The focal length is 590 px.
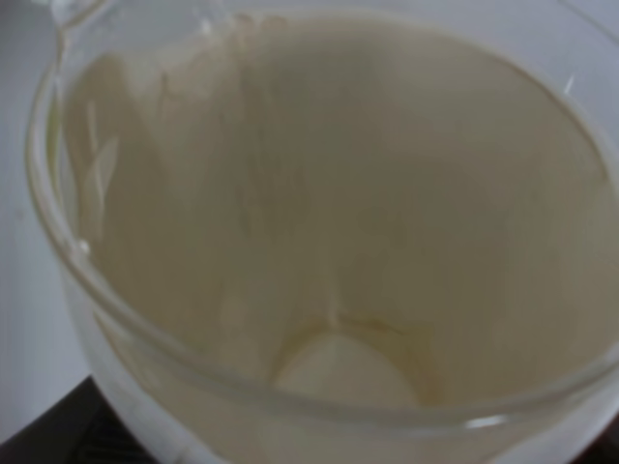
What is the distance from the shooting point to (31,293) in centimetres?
26.8

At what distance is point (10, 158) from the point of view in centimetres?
24.4

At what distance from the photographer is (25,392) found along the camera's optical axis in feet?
0.892

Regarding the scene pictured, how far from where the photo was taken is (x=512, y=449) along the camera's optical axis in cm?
11.4

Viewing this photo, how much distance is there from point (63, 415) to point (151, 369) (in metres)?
0.028

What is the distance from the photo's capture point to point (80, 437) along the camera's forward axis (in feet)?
0.274

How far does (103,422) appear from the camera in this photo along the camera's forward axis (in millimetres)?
92

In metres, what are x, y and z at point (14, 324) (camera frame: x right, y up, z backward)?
(-0.130, -0.041, -0.262)

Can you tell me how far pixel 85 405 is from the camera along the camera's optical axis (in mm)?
89

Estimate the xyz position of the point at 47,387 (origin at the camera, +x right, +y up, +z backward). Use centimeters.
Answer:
(-12.3, -7.2, -27.7)

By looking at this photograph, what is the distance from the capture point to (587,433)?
0.090m

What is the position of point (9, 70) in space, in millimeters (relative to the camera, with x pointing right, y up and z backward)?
(-120, 64, -236)

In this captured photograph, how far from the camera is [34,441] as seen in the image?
0.079m
